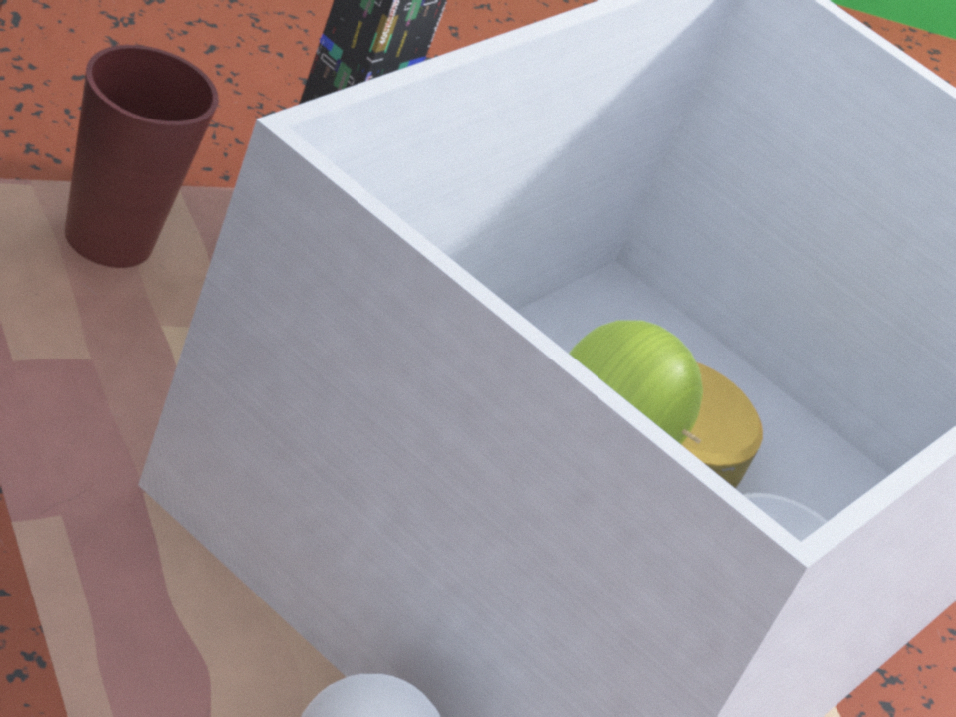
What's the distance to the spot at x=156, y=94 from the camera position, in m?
I'd estimate 1.162 m.

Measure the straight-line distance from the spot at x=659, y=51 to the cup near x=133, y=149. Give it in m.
Approximately 0.288 m.

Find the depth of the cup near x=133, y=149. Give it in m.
Somewhere near 1.110 m.

